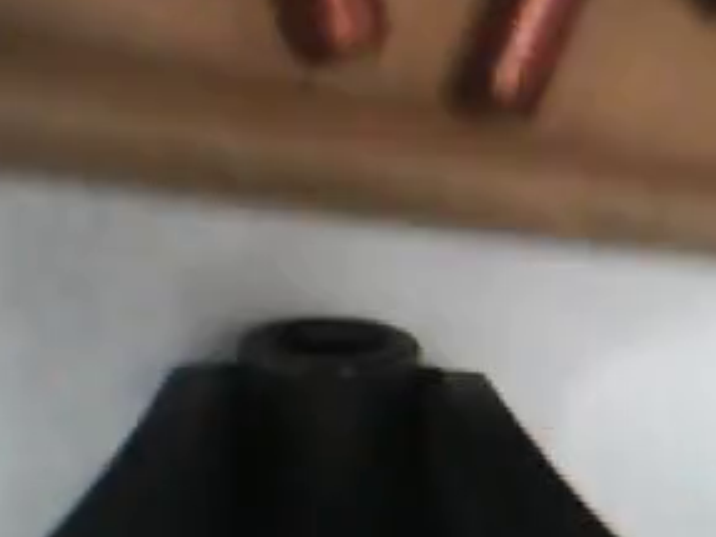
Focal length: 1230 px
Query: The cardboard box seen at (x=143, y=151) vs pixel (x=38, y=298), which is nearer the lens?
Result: the cardboard box seen at (x=143, y=151)
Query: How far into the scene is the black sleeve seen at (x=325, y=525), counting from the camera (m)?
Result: about 0.108 m
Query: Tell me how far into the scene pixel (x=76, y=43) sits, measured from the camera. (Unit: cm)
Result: about 11.0 cm
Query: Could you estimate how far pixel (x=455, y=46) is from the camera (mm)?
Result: about 127 mm
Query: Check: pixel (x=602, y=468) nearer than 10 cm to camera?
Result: no
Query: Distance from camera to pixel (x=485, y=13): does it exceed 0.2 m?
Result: no
